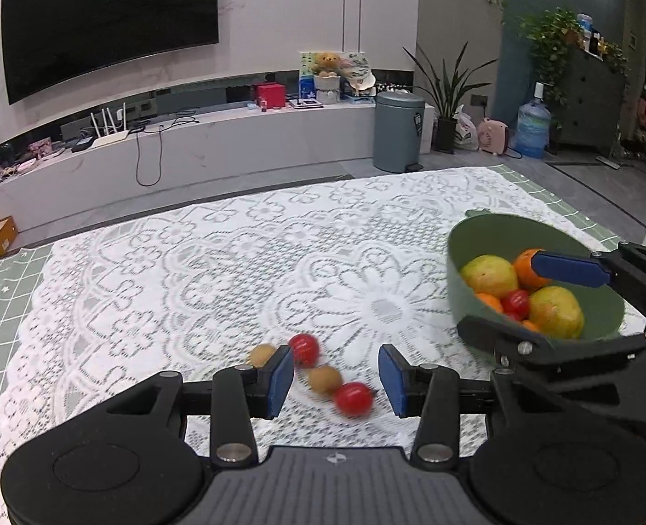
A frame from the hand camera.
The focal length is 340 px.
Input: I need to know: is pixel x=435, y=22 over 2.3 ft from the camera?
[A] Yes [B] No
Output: [A] Yes
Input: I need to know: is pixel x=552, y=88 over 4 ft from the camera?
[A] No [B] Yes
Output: [B] Yes
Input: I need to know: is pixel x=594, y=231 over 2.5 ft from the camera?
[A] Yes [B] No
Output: [B] No
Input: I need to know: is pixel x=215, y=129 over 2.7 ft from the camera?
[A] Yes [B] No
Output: [A] Yes
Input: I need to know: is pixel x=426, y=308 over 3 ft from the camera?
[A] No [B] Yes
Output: [A] No
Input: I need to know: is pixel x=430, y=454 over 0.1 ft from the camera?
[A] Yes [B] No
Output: [A] Yes
